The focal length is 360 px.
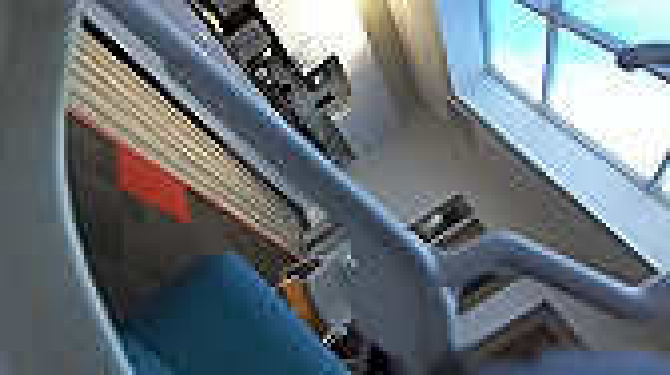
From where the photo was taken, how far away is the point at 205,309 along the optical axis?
107.0 centimetres

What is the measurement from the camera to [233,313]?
1106mm

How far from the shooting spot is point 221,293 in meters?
1.080

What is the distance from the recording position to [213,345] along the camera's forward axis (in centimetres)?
110.2

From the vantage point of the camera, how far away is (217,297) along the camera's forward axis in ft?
3.537

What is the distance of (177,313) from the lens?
105.3cm
